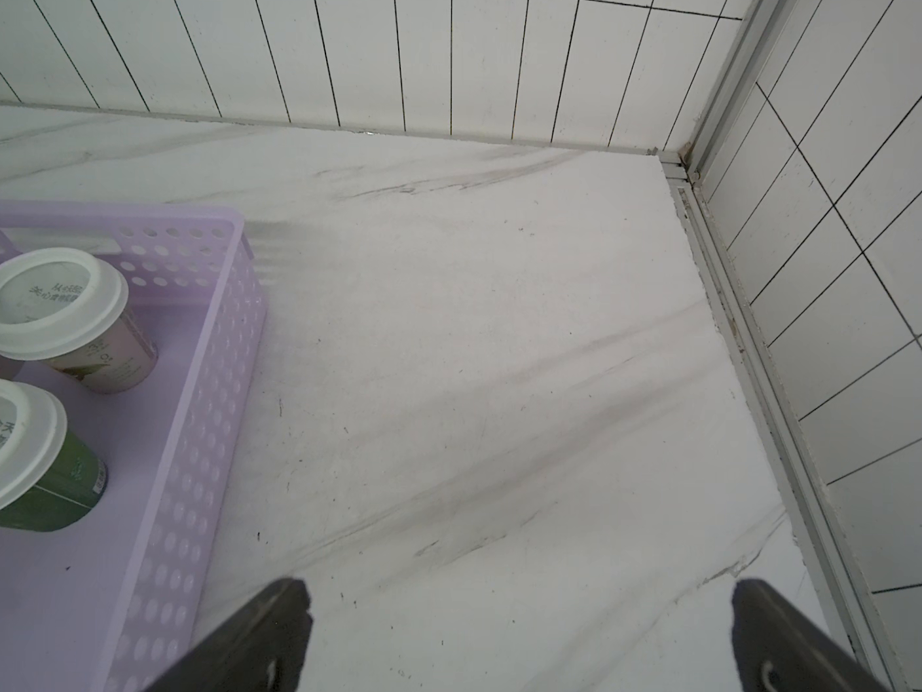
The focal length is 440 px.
remaining stroke from the fingertips to the yogurt cup located at (x=50, y=312) (m): 0.184
lateral move to align with the yogurt cup located at (x=50, y=312) (m; positive means left): 0.288
